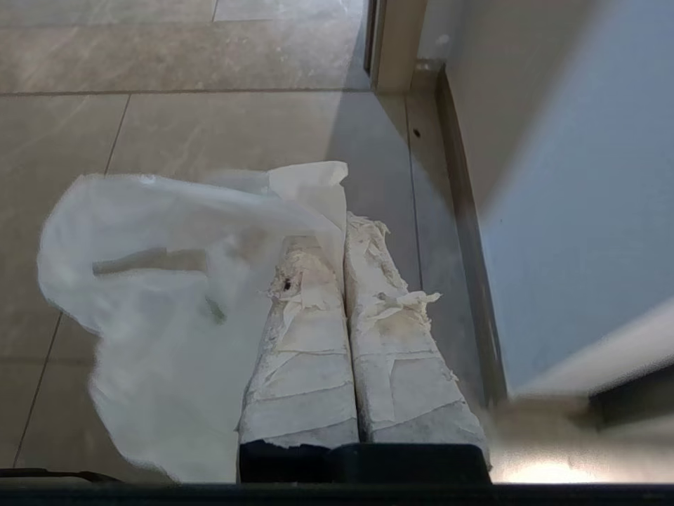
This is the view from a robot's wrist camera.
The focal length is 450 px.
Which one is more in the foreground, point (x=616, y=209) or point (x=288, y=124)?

Point (x=616, y=209).

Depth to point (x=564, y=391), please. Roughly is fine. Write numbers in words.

Sixty-one centimetres.

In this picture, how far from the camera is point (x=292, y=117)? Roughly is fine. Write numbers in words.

Ninety-six centimetres.

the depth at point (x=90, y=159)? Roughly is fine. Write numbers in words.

Ninety centimetres.

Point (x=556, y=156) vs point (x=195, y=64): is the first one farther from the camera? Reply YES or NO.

NO.

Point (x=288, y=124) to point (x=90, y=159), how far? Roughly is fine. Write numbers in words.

Forty-two centimetres.

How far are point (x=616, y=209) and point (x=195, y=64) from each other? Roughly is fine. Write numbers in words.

Ninety-four centimetres.

